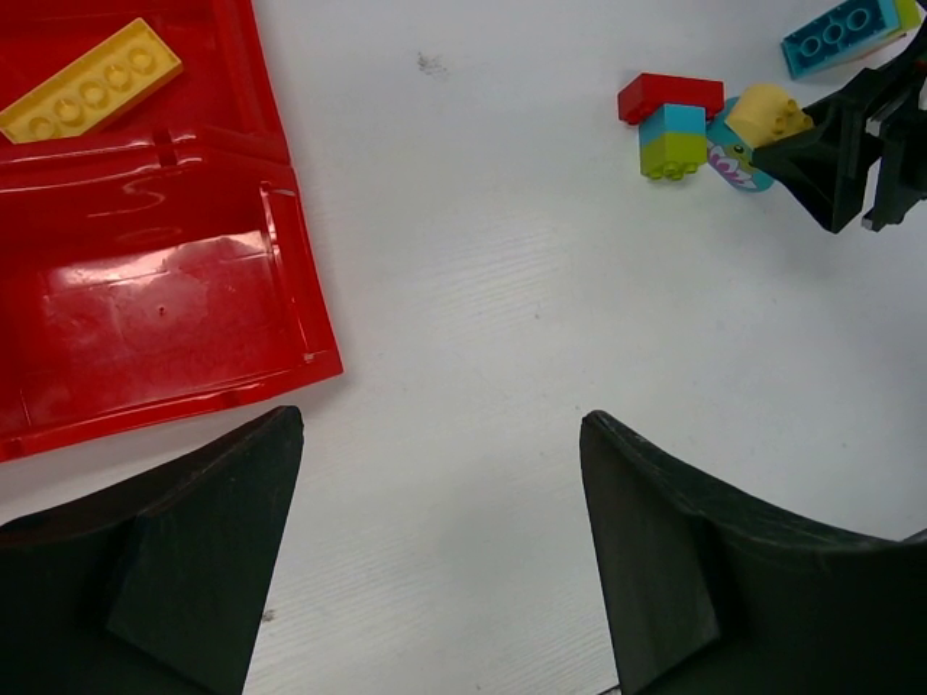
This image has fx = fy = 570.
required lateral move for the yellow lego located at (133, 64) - left
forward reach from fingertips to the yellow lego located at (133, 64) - 9.2 inches
